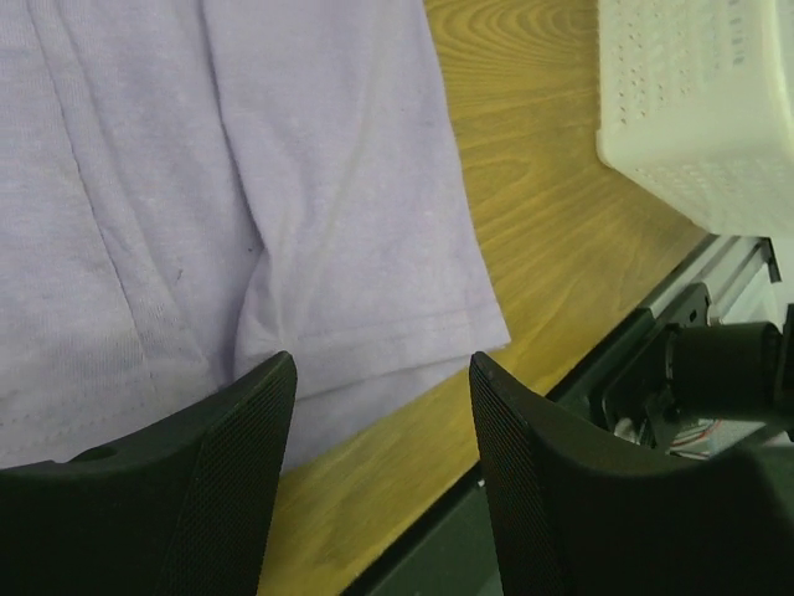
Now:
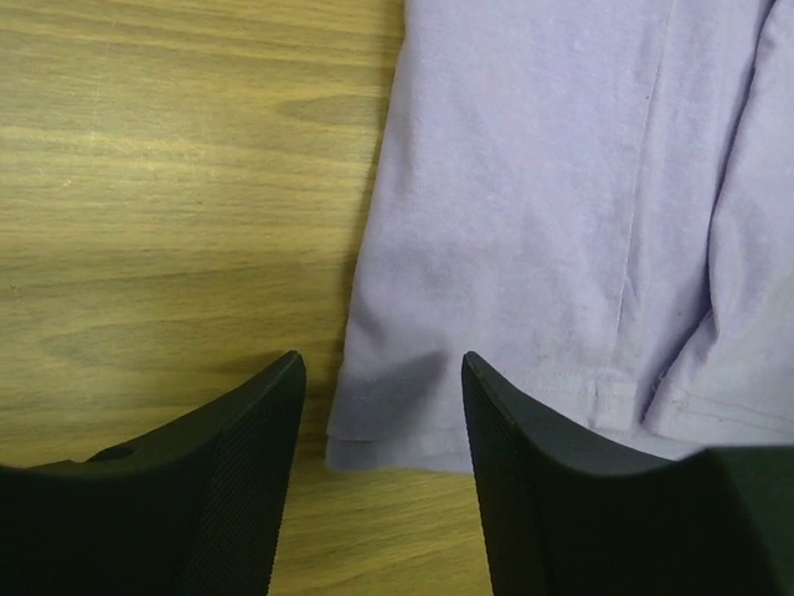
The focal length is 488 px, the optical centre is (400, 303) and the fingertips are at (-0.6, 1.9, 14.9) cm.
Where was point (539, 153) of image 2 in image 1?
out of view
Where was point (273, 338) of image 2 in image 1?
out of view
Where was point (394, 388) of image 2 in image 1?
out of view
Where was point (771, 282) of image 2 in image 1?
[330, 170]
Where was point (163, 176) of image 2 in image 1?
out of view
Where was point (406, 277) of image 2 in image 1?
out of view
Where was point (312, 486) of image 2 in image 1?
out of view
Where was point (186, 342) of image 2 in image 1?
out of view
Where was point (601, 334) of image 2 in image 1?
[102, 323]
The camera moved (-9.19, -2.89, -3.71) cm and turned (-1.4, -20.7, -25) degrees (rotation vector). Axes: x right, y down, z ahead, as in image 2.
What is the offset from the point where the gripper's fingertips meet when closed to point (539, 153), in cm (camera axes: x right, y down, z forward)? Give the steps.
Match in image 1: out of view, so can't triangulate
Estimated depth ~ 16.6 cm
Right of the camera = (x - centre x) * depth / focal length = (539 - 400) * 16.6 / 488 = 4.7 cm
Down from the camera = (y - centre y) * depth / focal length = (153 - 303) * 16.6 / 488 = -5.1 cm
Offset = (right, down, depth) - fingertips = (4.7, -5.1, 16.6) - (-0.6, 1.9, 14.9) = (5.3, -7.0, 1.7) cm
Between the fingers? no
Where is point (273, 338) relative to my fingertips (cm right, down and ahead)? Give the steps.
Match in image 1: out of view, so can't triangulate
Estimated depth ~ 14.8 cm
Right of the camera = (x - centre x) * depth / focal length = (273 - 400) * 14.8 / 488 = -3.9 cm
Down from the camera = (y - centre y) * depth / focal length = (338 - 303) * 14.8 / 488 = 1.1 cm
Offset = (right, down, depth) - fingertips = (-3.9, 1.1, 14.8) - (-0.6, 1.9, 14.9) = (-3.3, -0.8, -0.1) cm
Between the fingers? maybe
